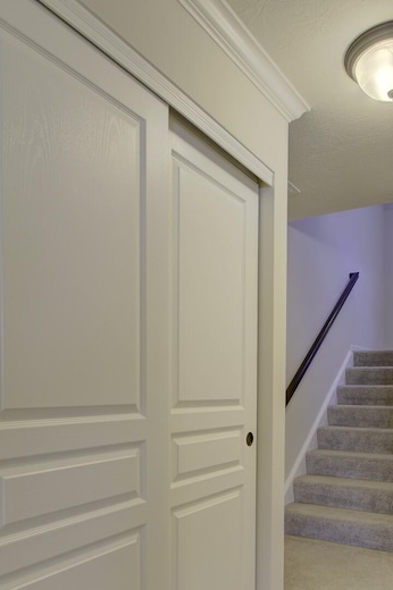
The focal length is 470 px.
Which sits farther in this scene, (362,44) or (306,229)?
(306,229)

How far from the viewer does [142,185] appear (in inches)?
58.6

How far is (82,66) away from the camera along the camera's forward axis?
1.37m

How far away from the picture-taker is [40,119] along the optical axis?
1.24 meters

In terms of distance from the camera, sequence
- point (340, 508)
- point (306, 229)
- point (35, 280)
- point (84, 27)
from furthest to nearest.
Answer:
point (306, 229), point (340, 508), point (84, 27), point (35, 280)

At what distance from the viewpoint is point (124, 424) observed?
4.30 ft

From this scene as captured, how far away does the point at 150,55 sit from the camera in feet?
5.19

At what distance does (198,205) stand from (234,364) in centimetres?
60

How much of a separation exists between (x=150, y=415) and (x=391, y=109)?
1799 millimetres

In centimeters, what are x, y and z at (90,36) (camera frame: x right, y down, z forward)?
(-26, -63, 140)

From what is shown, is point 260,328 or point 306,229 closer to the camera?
point 260,328

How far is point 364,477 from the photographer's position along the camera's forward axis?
11.1 ft

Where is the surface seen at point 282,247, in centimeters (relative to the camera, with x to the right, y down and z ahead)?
(39, -19, 216)

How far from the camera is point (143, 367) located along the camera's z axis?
4.61 feet

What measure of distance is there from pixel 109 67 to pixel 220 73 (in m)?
0.58

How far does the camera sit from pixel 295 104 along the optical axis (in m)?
2.28

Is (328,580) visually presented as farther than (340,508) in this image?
No

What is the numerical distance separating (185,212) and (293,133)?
112 cm

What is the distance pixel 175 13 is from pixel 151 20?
14 cm

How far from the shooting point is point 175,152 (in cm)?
170

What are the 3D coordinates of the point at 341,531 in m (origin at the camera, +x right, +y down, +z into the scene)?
(0.99, 1.62, 2.90)

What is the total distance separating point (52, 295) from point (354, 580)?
2317 mm

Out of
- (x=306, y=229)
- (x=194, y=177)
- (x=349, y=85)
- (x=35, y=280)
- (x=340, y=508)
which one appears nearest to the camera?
(x=35, y=280)
